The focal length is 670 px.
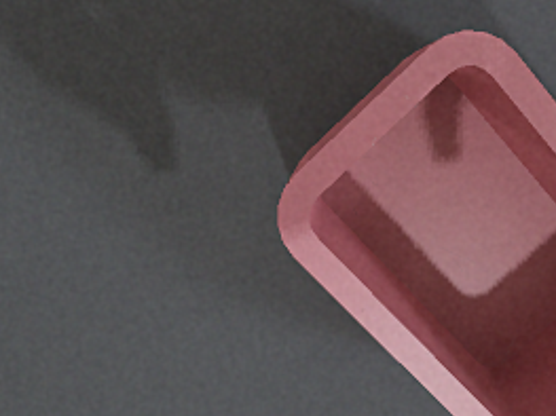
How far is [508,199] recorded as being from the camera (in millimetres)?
222

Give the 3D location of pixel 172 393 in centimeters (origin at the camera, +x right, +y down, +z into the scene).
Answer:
(-3.7, 6.8, 24.8)

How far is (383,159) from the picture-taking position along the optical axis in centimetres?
22.4

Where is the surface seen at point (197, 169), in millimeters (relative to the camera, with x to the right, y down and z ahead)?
(-25, -12, 233)

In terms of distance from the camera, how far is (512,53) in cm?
15.7

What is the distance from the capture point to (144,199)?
237mm

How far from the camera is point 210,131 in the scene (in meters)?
0.23

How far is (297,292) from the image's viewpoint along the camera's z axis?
0.24 metres

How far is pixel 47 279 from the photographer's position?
24.4 centimetres

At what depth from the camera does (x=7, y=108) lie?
9.28 inches
